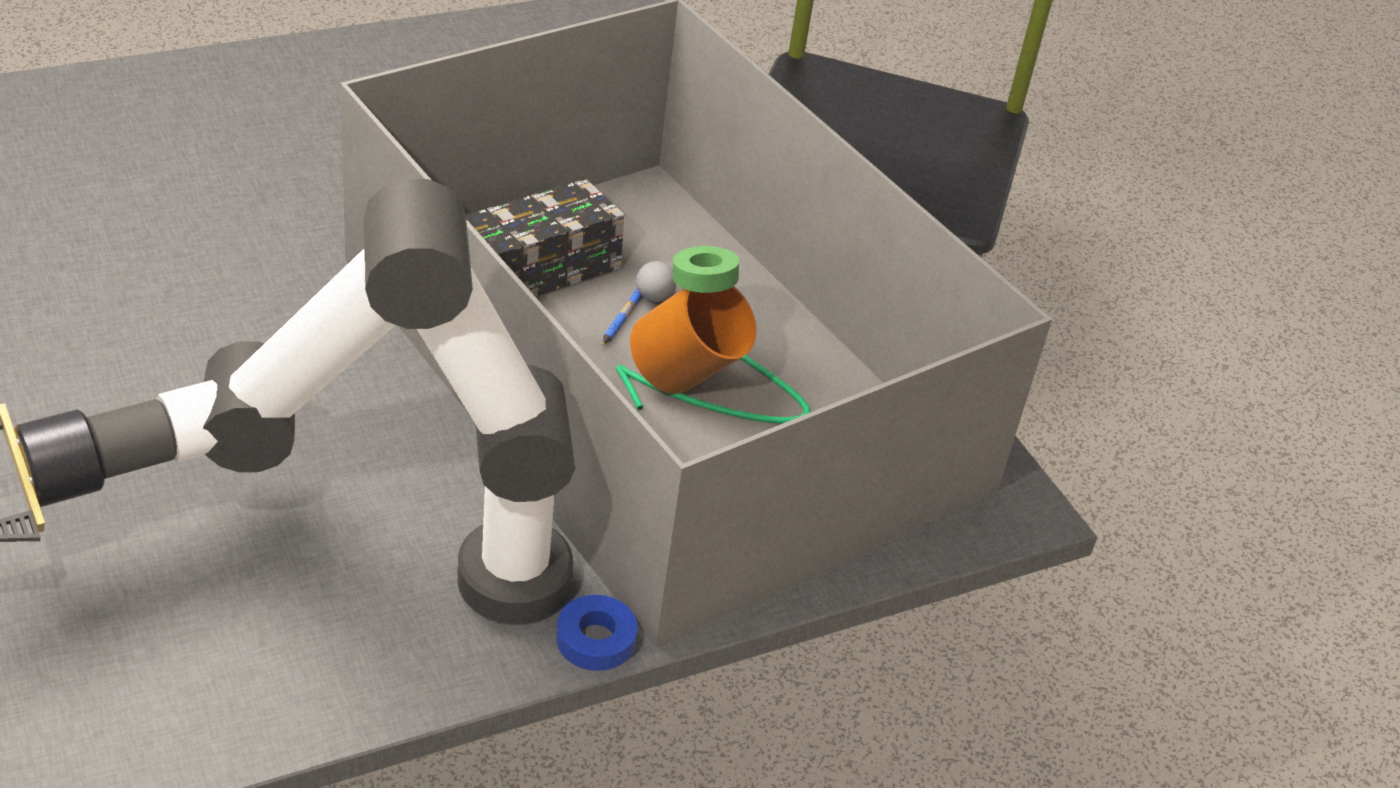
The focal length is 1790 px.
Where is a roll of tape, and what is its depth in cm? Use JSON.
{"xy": [595, 649], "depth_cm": 151.6}
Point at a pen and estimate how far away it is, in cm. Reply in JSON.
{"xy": [621, 317], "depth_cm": 185.1}
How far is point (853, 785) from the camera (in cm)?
250.8
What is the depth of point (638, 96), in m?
1.984
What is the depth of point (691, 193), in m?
2.034
